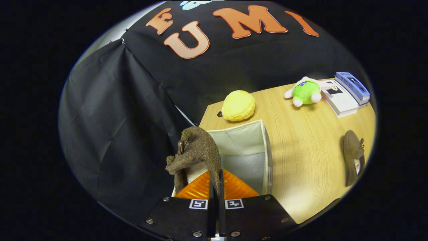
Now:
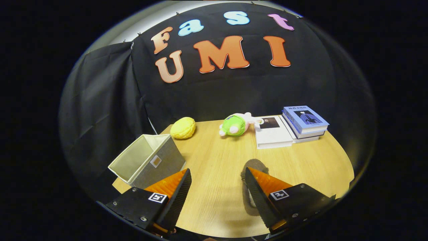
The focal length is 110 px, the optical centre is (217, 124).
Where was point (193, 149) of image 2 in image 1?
[274, 131]
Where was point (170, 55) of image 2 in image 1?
[183, 29]
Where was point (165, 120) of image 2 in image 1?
[196, 103]
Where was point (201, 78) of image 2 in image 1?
[235, 44]
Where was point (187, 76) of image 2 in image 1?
[215, 45]
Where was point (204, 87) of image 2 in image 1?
[242, 54]
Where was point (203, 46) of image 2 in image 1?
[226, 12]
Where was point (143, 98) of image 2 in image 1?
[161, 86]
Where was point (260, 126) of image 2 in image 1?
[329, 92]
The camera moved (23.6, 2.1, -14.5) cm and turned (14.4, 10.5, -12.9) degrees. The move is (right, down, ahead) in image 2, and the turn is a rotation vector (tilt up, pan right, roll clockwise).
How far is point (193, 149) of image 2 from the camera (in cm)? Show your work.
Match in image 1: (274, 131)
Lens distortion: too large to triangulate
Depth ≈ 51.6 cm
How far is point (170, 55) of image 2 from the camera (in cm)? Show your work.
Match in image 1: (183, 29)
Lens distortion: too large to triangulate
Depth ≈ 68.1 cm
